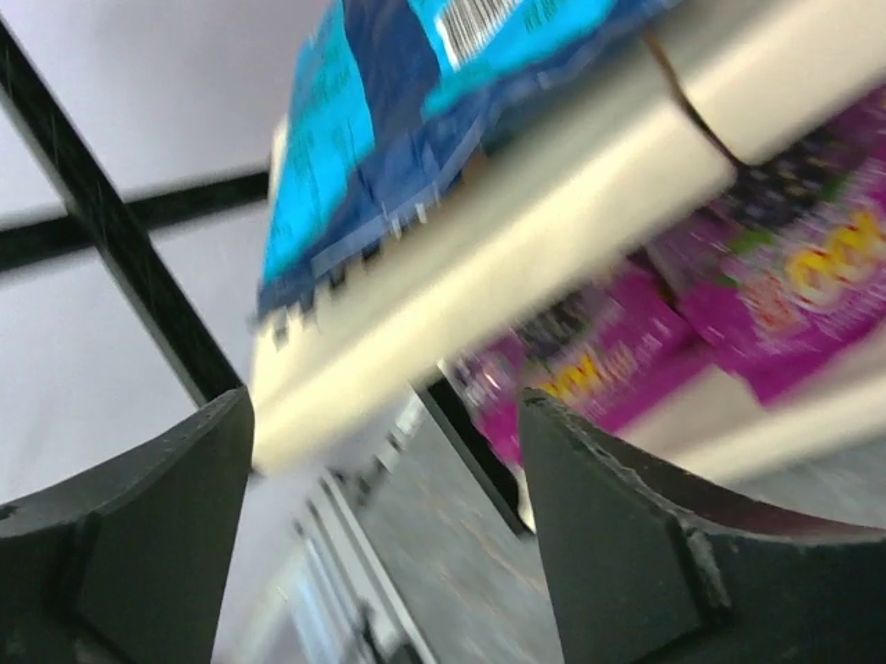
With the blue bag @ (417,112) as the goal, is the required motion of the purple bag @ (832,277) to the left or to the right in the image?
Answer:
left
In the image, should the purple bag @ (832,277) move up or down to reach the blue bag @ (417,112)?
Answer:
up
